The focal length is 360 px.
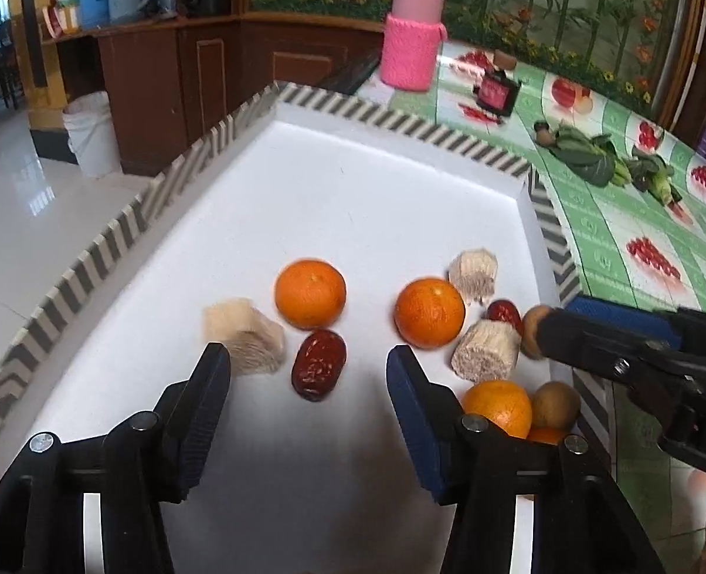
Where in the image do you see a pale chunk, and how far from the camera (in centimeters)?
[243, 334], 12.3 centimeters

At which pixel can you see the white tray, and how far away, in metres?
(370, 188), 0.241 metres

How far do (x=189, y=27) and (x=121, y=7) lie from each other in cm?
32.1

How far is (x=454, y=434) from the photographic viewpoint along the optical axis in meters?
0.08

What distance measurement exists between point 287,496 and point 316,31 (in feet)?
4.45

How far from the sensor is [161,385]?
0.12 metres

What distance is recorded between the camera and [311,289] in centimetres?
14.4

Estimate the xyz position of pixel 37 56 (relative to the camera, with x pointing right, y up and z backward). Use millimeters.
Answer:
(-1557, 1168, -1000)

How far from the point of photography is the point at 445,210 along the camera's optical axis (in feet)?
0.80

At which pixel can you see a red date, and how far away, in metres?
(318, 365), 0.132 metres

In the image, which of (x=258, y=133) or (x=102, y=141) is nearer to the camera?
(x=258, y=133)

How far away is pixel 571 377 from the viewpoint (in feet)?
0.50

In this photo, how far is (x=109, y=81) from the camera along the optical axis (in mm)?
1069

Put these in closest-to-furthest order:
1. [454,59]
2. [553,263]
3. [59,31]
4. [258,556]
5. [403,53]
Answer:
1. [258,556]
2. [553,263]
3. [403,53]
4. [454,59]
5. [59,31]

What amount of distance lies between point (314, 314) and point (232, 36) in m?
1.39

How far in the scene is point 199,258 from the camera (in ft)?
0.56

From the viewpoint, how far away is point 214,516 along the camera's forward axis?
100mm

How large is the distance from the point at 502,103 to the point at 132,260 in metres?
0.49

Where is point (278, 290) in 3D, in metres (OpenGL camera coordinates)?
(-0.030, -0.001, -0.147)

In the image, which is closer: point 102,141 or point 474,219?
point 474,219
